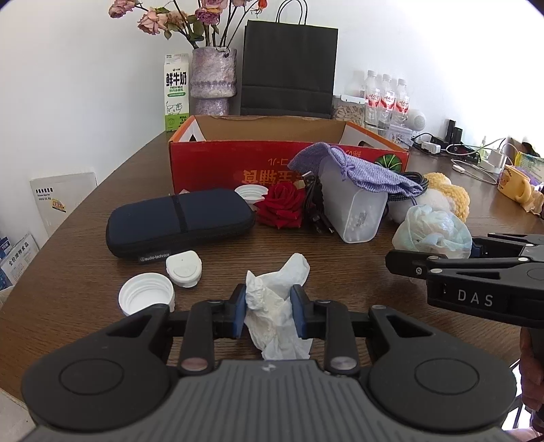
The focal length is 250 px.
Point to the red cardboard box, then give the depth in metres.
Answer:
(272,163), 0.301 metres

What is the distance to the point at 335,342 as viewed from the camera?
7.0 centimetres

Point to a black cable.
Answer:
(316, 211)

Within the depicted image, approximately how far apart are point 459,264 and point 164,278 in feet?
0.64

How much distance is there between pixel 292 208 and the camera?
250mm

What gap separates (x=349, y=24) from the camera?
60.0cm

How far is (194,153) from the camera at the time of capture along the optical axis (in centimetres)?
27.9

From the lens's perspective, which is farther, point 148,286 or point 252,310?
point 148,286

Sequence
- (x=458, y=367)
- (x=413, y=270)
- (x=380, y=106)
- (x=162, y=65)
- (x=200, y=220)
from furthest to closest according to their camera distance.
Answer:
1. (x=380, y=106)
2. (x=162, y=65)
3. (x=200, y=220)
4. (x=413, y=270)
5. (x=458, y=367)

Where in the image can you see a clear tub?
(357, 214)

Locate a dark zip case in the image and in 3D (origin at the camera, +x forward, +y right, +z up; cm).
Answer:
(177, 224), at (20.9, -8.0, 0.2)

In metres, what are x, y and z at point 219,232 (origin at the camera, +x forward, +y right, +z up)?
(0.223, -0.045, -0.004)

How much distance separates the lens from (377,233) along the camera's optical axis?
26.6cm

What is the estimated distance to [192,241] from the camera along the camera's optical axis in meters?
0.21

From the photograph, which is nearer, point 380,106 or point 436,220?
point 436,220

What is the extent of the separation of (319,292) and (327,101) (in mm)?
620

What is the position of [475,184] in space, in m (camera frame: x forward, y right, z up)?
(0.497, 0.539, 0.114)

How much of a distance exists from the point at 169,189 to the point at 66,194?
2.911 ft

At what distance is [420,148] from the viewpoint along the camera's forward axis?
717 mm

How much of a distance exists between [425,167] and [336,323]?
2.033 feet

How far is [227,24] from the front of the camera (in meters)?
0.49

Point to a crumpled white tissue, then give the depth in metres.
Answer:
(277,306), 0.142 metres
